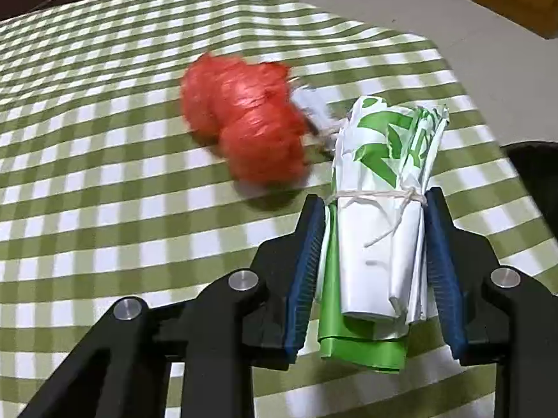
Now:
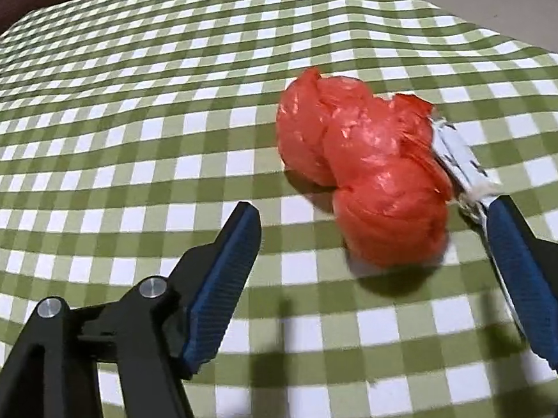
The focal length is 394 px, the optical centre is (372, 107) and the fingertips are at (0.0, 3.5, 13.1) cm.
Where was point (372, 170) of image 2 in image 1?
[243, 111]
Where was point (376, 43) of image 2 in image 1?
[260, 37]
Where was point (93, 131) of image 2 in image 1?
[37, 122]
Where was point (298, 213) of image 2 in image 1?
[199, 160]
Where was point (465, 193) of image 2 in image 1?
[319, 133]
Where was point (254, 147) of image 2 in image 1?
[166, 118]
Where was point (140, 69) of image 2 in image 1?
[71, 73]
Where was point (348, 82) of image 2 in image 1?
[231, 59]
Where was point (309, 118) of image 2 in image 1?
[203, 86]
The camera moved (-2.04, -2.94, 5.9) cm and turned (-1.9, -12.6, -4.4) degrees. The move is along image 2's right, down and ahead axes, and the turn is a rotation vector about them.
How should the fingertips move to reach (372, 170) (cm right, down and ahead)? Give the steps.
In image 1: (243, 111)
Lens distortion: small
With the camera's turn undone = (243, 111) rotated by (1.9, 12.6, 4.4) degrees = (334, 92)
Shift in y = 92 - 170 = -78 px
Pixels from centre = 92 - 107 = -15 px
Depth = (focal length · move down - pixels from centre · move ahead) / shift = (394 · (-2.94) - (-15) · 5.9) / (-78) = (-1158.36 - (-88.5)) / (-78) = -1069.86 / (-78) = 13.7 cm
Right of the camera = (x - centre x) · depth / focal length = (372 - 372) · 13.7 / 394 = 0.0 cm
Down from the camera = (y - centre y) · depth / focal length = (170 - 107) · 13.7 / 394 = 2.2 cm
Offset = (right, down, depth) - fingertips = (0.0, 2.2, 13.7) - (0.0, 3.5, 13.1) = (0.0, -1.3, 0.6) cm
If I closed now, would that point be between the fingertips? maybe
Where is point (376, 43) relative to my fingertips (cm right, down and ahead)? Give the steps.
In image 1: (260, 37)
Lens distortion: too large to triangulate
Depth by eye ≈ 26.8 cm
Right of the camera = (x - centre x) · depth / focal length = (376 - 372) · 26.8 / 394 = 0.3 cm
Down from the camera = (y - centre y) · depth / focal length = (43 - 107) · 26.8 / 394 = -4.4 cm
Offset = (right, down, depth) - fingertips = (0.3, -4.4, 26.8) - (0.0, 3.5, 13.1) = (0.3, -7.9, 13.7) cm
If I closed now, would that point be between the fingertips? no
